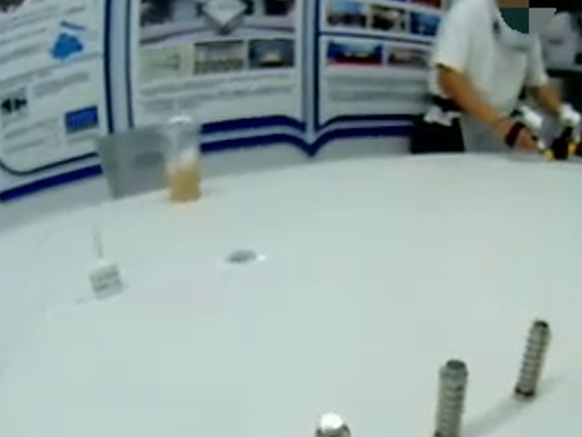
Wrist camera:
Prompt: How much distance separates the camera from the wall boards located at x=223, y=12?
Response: 201.4 cm

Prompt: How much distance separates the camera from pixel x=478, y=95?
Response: 133.8 cm

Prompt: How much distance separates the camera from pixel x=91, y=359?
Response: 33.2 cm

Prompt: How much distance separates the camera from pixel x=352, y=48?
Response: 234.1 cm

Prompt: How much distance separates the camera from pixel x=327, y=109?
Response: 240.3 cm

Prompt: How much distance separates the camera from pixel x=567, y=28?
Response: 213.0 cm

